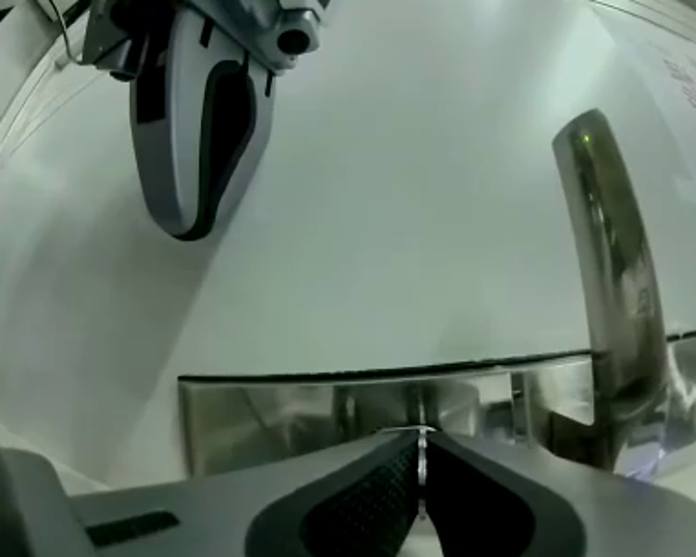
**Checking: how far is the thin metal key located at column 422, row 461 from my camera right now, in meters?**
I'd estimate 0.091 meters.

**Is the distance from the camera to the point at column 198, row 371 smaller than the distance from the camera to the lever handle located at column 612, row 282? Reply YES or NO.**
NO

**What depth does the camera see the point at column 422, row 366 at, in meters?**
It's 0.119 meters away.

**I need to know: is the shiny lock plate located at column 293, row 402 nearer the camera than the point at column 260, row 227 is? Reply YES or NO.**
YES

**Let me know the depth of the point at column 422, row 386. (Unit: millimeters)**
It's about 121 millimeters away.

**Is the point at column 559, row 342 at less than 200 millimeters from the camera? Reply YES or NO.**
YES

